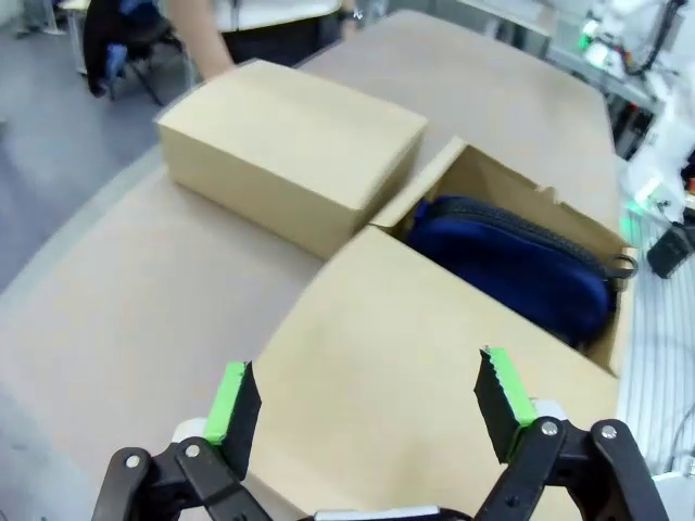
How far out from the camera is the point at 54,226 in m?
1.386

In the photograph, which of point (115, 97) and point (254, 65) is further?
point (115, 97)

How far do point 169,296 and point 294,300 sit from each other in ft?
0.394

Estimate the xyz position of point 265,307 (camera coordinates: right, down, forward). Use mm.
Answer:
(-75, 38, 353)

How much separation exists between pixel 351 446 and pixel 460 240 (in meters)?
0.203

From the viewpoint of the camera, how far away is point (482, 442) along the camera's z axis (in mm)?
221

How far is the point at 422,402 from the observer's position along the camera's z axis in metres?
0.236

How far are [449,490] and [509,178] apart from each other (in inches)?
12.99

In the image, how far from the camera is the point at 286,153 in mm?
351

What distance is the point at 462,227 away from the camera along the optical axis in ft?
1.090

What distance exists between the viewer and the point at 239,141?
0.354m

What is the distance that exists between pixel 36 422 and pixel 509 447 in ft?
1.225

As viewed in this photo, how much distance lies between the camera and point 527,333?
10.62 inches

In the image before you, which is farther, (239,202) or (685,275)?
(685,275)

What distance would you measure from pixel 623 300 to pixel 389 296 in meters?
0.230

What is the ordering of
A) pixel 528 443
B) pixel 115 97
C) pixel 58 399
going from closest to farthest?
1. pixel 528 443
2. pixel 58 399
3. pixel 115 97

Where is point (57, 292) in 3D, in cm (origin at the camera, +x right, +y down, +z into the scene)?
(-30.0, 2.7, 32.9)

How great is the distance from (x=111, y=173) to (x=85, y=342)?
5.322 feet

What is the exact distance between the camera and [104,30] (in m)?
1.509

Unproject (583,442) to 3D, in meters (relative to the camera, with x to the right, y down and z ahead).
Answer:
(0.063, 0.047, 0.084)

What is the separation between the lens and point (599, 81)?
1.430m

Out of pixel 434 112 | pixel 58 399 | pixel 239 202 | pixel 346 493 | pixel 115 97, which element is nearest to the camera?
pixel 346 493

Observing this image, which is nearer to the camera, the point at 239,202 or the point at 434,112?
the point at 239,202
